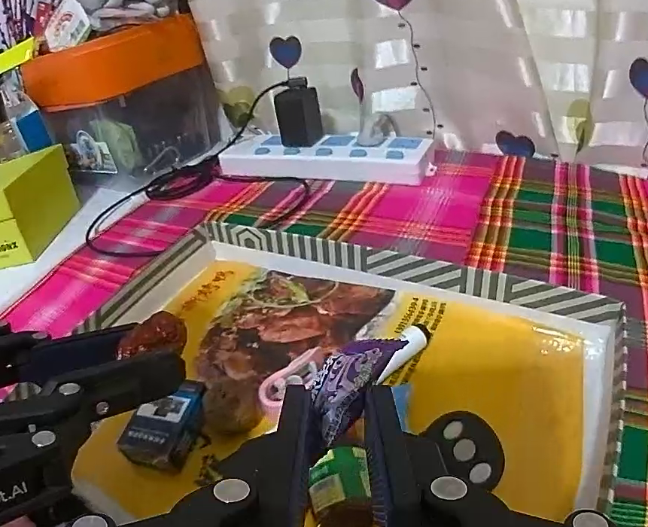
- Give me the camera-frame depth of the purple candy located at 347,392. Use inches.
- 4.8 inches
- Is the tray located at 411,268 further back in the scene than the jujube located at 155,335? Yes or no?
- yes
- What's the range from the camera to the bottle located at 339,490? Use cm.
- 16.9 centimeters
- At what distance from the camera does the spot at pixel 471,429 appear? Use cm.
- 19.2 centimeters
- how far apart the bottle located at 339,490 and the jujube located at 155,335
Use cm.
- 9.6 centimeters
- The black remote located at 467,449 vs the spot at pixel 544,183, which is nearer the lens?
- the black remote located at 467,449
